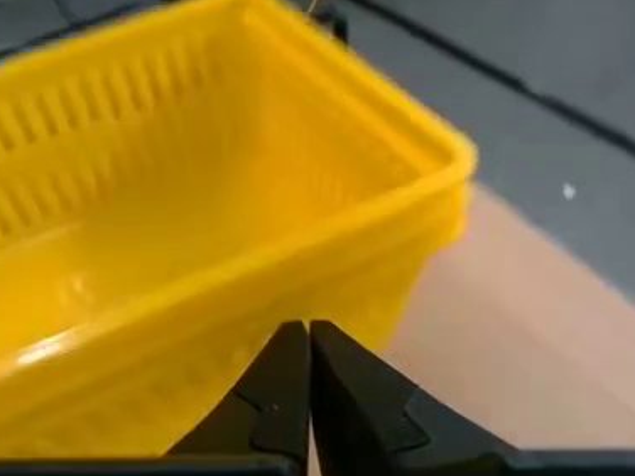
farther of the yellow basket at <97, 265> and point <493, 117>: Point <493, 117>
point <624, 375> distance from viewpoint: 157 millimetres
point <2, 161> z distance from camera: 179 millimetres
